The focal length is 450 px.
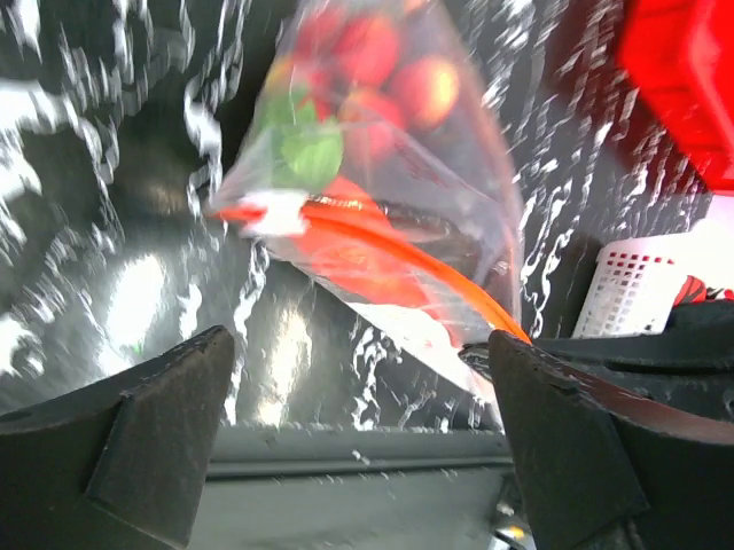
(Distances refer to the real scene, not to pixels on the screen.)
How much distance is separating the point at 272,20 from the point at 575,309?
18.15 inches

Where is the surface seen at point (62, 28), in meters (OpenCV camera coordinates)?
(-0.141, -0.116, 0.204)

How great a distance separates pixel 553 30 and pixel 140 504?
47.0 centimetres

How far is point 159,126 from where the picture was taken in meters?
0.237

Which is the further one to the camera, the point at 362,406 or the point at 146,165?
the point at 362,406

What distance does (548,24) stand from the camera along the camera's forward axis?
39.9 cm

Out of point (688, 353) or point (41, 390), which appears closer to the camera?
point (688, 353)

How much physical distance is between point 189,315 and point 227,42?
0.158 m

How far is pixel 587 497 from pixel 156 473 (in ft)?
0.294

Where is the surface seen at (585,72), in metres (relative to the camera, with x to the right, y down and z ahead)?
(0.219, -0.209, 0.448)

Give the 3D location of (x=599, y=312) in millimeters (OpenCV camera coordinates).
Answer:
(269, 38, 518)

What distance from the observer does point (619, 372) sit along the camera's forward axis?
20.1 centimetres

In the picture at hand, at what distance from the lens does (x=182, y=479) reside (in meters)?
0.112

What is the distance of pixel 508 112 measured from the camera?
0.395m

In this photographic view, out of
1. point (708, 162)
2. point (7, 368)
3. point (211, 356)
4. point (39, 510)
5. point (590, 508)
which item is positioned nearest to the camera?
point (39, 510)

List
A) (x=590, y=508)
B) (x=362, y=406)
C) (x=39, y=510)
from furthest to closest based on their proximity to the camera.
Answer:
(x=362, y=406) > (x=590, y=508) > (x=39, y=510)

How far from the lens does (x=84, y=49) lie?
0.690 ft

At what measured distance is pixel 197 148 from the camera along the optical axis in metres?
0.250

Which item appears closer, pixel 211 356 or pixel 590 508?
pixel 590 508

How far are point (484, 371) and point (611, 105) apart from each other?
0.413 metres

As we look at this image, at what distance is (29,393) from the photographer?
0.754 feet

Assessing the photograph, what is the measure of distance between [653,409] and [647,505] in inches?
0.73

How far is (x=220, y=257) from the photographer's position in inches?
10.74
